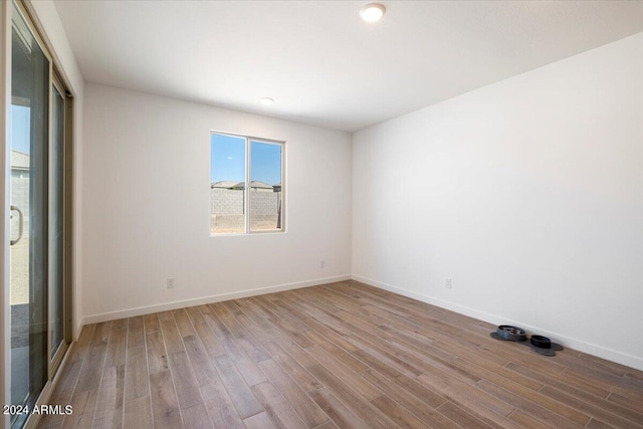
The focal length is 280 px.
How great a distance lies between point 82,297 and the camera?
10.2 ft

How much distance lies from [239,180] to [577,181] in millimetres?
3939

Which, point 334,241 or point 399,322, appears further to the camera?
point 334,241

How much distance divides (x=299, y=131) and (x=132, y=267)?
10.00 feet

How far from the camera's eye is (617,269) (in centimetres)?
237

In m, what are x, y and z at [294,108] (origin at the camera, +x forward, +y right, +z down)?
(3.98, -0.37, -1.49)

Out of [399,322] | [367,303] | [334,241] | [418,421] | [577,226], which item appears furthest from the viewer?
[334,241]

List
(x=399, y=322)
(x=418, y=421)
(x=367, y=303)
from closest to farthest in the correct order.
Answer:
(x=418, y=421) → (x=399, y=322) → (x=367, y=303)

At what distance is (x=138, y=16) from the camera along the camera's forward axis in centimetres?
213

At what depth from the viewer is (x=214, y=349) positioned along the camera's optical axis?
2566 millimetres

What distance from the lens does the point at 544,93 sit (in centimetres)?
280

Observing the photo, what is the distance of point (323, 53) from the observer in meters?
2.62

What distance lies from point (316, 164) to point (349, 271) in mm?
2048

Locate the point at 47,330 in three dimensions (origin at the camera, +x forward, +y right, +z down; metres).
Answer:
(1.97, -1.89, 0.80)

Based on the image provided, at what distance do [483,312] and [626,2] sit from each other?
291 centimetres

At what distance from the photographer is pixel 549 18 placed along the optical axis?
6.94 ft

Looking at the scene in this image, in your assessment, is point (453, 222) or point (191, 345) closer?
point (191, 345)

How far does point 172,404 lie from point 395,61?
330 centimetres

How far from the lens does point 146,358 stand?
2.41m

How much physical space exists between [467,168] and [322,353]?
106 inches

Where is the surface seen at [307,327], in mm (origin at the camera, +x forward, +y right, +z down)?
(3072, -147, 1215)

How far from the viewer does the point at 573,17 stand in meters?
2.10
